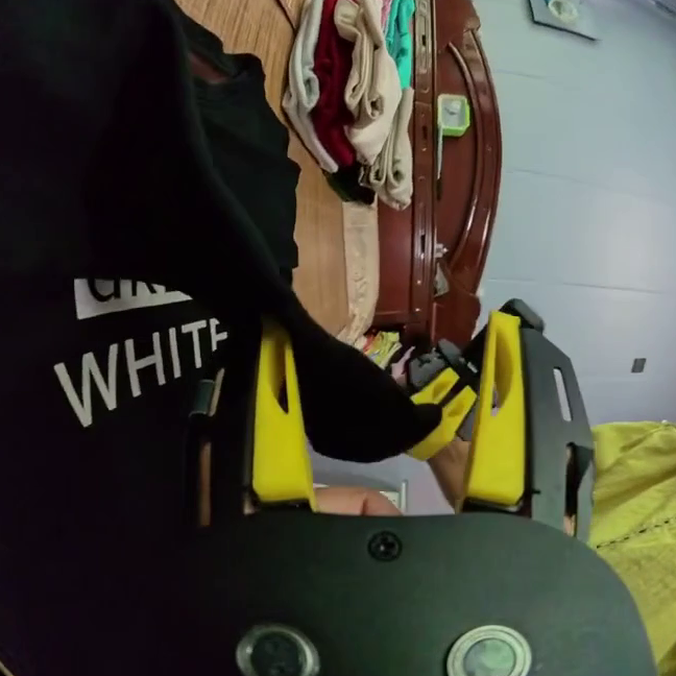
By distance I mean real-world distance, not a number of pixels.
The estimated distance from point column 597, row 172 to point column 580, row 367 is one thousand one hundred fifty-two millimetres.
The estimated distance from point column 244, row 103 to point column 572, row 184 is one thousand six hundred forty-one millimetres.
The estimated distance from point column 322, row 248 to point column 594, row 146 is one thousand six hundred thirty-three millimetres.
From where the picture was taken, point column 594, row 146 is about nine hundred seventy-eight millimetres away.
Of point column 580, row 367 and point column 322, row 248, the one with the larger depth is point column 580, row 367.
